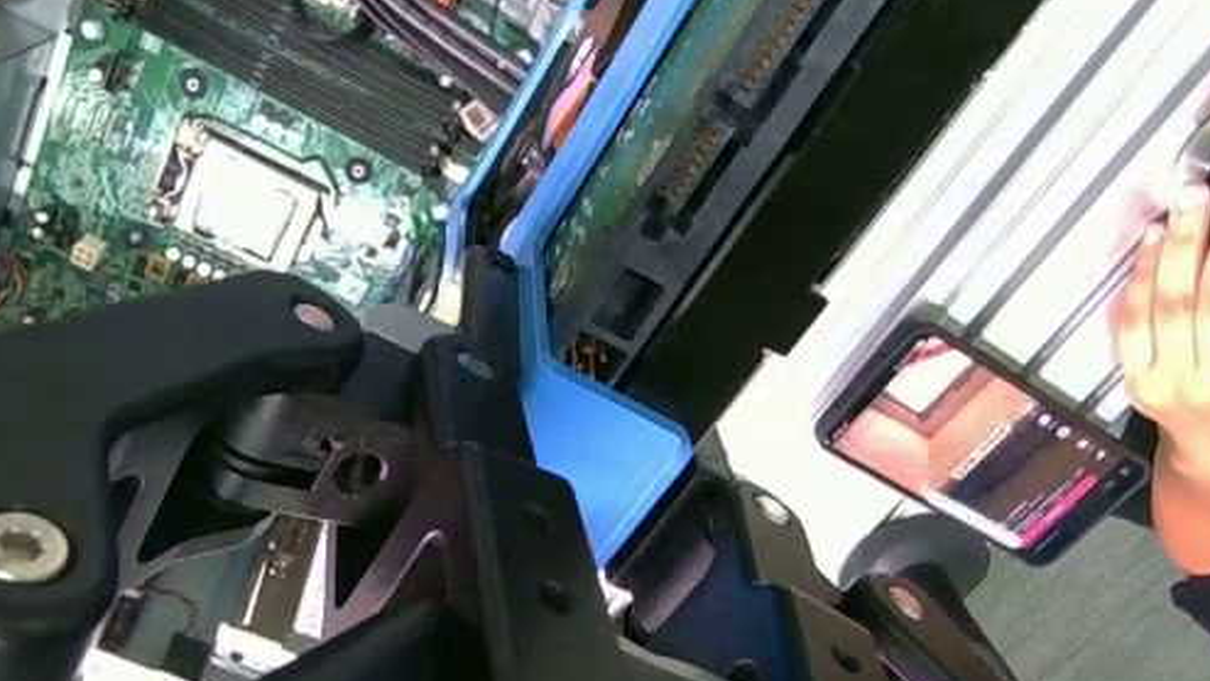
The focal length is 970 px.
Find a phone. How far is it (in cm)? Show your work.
Location: (934, 420)
Edges: (943, 513), (1024, 384)
Span in the image = √((1024 − 943)² + (513 − 384)²) = 152 px
True span ≈ 7.8 cm
Depth = focal length × true span ÷ span in the image = 970 × 7.8 ÷ 152 = 49.8 cm
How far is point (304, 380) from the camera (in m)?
0.104
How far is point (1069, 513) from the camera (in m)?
0.500
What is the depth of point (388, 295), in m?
0.439
